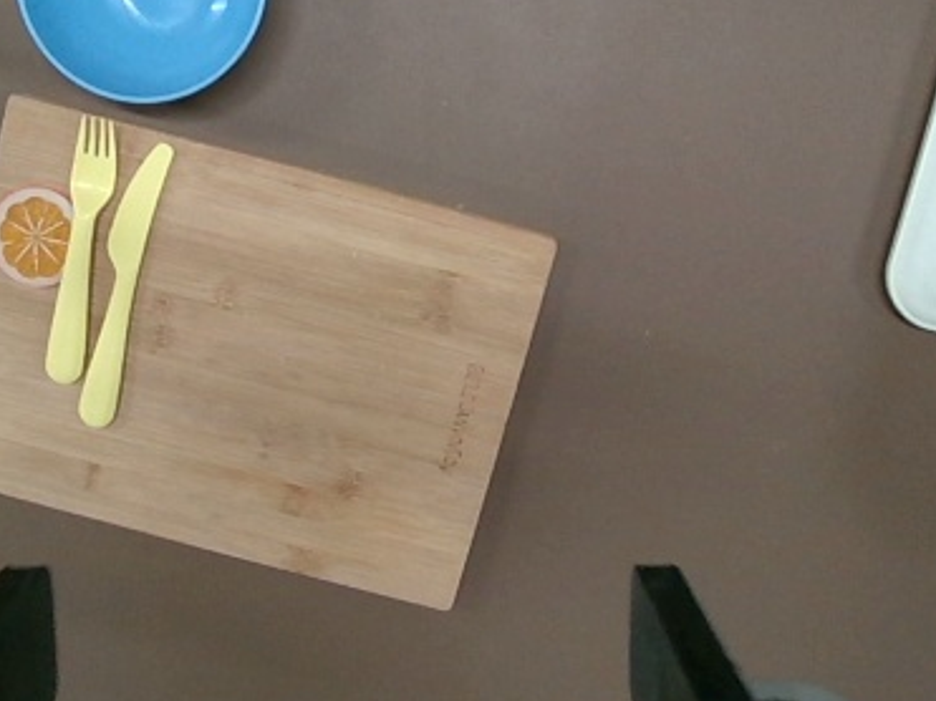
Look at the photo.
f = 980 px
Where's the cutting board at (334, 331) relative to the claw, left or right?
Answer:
Left, judging by the image.
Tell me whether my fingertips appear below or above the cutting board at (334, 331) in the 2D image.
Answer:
In the 2D image, the fingertips are below the cutting board at (334, 331).
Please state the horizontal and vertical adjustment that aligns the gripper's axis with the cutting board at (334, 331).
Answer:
Move 1.3 inches left and 1.6 inches down.
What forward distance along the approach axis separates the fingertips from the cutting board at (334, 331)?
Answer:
Roughly 16.1 inches ahead of the tips.
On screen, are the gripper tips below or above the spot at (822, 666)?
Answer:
In the photo, the gripper tips are above the spot at (822, 666).
